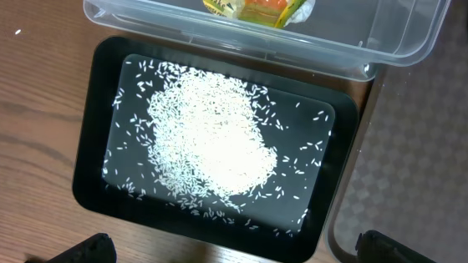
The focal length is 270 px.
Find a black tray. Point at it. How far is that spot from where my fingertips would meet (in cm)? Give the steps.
Where the fingertips would meet: at (230, 246), depth: about 9.5 cm
Black tray: at (287, 247), depth: about 31.5 cm
Ahead = object depth - fingertip depth = 31.5 - 9.5 = 22.0 cm
Right of the fingertips: about 6.4 cm
Down from the fingertips: about 7.9 cm
Straight-line distance = sqrt(ahead^2 + right^2 + down^2) = sqrt(22.0^2 + 6.4^2 + 7.9^2) = 24.2 cm
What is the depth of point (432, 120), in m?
0.295
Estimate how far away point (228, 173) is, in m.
0.316
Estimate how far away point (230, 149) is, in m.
0.311
